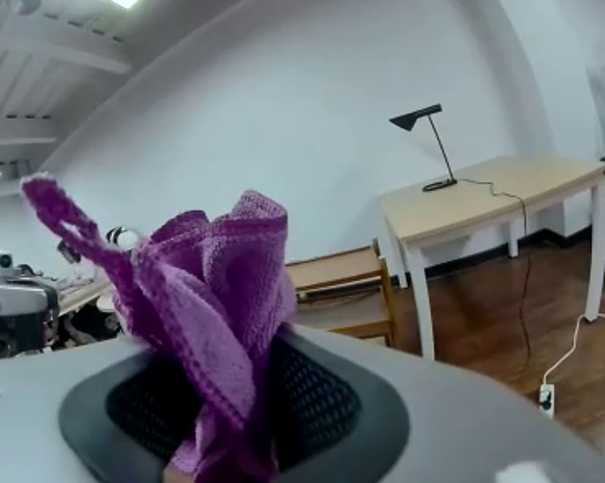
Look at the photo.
I'd like the distance from the camera to the spot at [81, 329].
=> 1.85 m.
Quick one: depth of the spot at [12, 216]?
=> 2.32 m.
Is the spot at [388, 53] nearer to the point the photo was taken from than the spot at [153, 275]? Answer yes or no.
=> No.
Estimate the distance between the camera and the spot at [168, 48].
=> 1.53 m.
Not the pixel distance, the real one: how far is the spot at [388, 53] from the spot at [168, 48]?
=> 1.82 m.
Compute the depth of the spot at [127, 50] in camera coordinates.
=> 1.58 m.
Compute the depth of the spot at [383, 18] in camera coordinates.
=> 1.35 m.
